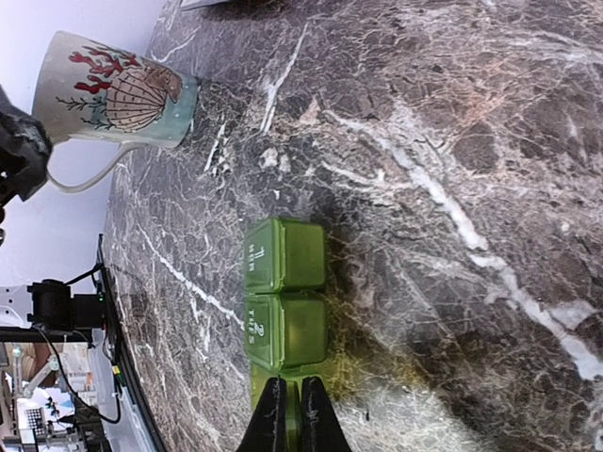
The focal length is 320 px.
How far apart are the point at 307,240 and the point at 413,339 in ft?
0.174

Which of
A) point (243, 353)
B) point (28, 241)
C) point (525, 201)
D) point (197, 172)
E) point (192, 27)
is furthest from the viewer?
point (28, 241)

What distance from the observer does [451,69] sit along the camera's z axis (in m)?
0.098

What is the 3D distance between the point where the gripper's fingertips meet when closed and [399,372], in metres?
0.041

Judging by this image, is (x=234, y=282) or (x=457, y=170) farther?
(x=234, y=282)

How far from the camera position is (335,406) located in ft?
0.413

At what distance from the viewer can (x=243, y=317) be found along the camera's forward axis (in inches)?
7.19

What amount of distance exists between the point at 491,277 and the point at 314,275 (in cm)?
6.3

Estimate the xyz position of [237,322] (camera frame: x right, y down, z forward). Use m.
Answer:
(-0.033, 0.057, 0.186)

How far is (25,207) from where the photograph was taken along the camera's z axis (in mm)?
518

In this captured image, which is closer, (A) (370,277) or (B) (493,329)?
(B) (493,329)

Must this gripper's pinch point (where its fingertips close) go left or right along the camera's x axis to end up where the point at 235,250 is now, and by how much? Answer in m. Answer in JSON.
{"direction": "left", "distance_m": 0.035}

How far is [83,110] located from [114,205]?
13.81 inches

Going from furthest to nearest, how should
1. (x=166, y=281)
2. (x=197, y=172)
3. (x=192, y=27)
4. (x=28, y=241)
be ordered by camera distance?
1. (x=28, y=241)
2. (x=192, y=27)
3. (x=166, y=281)
4. (x=197, y=172)

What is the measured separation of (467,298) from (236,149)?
16.1 centimetres

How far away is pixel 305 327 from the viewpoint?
11.2 cm

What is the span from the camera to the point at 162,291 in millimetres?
288

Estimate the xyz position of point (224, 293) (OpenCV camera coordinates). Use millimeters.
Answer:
(-43, 42, 199)

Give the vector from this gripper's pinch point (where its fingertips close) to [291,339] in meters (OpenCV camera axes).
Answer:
(-0.001, -0.012, 0.016)

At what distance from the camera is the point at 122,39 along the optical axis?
1.600 ft

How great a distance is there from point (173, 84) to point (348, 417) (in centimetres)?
26.9

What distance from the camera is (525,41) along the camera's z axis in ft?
0.248

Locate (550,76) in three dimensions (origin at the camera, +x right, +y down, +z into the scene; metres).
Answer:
(0.081, -0.047, 0.071)

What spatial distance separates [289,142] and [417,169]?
0.075 m

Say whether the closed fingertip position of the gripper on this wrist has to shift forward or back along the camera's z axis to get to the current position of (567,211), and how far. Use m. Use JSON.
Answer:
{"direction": "back", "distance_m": 0.025}

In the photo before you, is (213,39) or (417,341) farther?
(213,39)

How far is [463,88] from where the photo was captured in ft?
0.310
